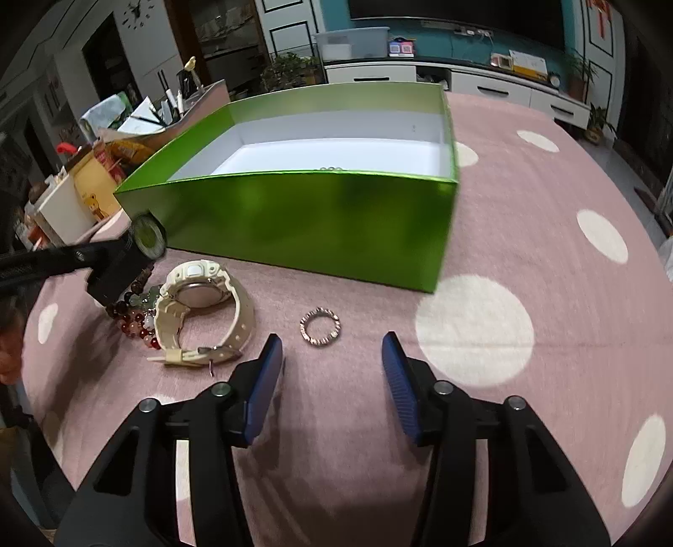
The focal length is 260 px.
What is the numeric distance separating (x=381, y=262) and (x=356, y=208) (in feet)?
0.118

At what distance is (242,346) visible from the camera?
0.137m

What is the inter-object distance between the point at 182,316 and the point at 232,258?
0.058 meters

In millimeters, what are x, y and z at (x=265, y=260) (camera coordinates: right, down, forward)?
(-45, -9, 170)

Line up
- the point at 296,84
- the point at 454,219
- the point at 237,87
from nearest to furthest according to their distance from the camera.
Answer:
1. the point at 454,219
2. the point at 296,84
3. the point at 237,87

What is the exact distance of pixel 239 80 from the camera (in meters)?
2.555

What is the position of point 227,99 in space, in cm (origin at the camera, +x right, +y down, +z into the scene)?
(-23.0, -38.1, 43.9)

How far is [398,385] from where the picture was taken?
0.091 metres

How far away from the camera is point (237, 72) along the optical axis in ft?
8.083

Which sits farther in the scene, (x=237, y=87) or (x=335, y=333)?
(x=237, y=87)

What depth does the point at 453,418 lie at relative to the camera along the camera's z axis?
0.061 metres

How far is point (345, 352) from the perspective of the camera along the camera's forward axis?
0.129 metres

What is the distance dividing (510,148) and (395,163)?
17.0cm

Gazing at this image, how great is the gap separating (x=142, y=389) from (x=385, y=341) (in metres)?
0.162

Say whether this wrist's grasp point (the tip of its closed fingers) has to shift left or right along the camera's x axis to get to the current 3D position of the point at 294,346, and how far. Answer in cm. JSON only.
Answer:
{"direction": "left", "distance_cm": 2.2}

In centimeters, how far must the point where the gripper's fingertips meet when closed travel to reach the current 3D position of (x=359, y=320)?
2.0

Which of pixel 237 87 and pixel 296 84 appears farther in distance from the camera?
pixel 237 87

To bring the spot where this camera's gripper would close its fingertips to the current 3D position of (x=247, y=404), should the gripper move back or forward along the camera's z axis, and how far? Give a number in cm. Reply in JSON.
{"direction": "back", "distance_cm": 5.7}

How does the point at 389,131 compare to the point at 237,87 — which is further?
the point at 237,87

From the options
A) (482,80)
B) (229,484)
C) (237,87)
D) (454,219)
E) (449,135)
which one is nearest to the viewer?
(229,484)

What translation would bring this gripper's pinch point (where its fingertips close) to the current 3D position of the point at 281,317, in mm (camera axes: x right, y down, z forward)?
(-31, -11, 20)

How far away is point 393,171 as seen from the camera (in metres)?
0.221

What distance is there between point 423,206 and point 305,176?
50 millimetres

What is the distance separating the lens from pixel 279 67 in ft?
4.667

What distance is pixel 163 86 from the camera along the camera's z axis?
5.685 ft

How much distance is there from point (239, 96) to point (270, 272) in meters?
3.640

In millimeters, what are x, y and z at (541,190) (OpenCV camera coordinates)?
(205, -82, 184)
